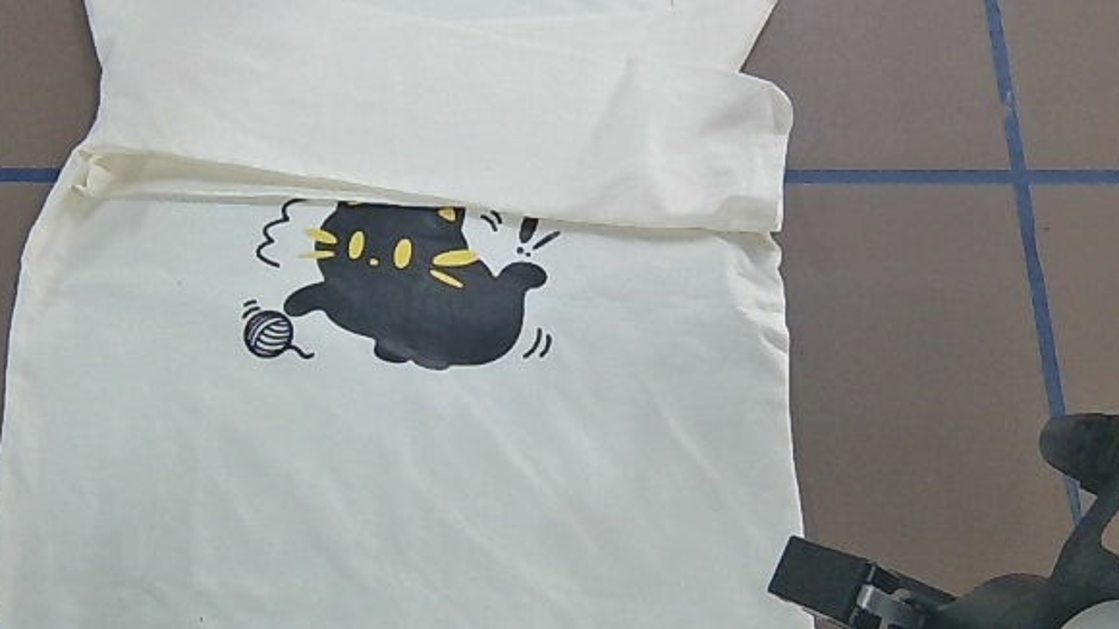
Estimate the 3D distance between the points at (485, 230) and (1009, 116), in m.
0.368
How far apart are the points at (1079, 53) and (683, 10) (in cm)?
27.6
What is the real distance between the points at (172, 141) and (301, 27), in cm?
12.5
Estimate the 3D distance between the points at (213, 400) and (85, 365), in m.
0.085
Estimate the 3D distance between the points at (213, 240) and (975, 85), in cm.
53.1
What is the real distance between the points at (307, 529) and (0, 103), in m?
0.366
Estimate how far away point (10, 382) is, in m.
0.845
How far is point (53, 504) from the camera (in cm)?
81.9
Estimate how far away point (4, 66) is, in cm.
93.0
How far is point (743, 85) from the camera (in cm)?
89.8
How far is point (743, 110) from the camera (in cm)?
89.8
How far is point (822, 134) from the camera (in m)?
0.914
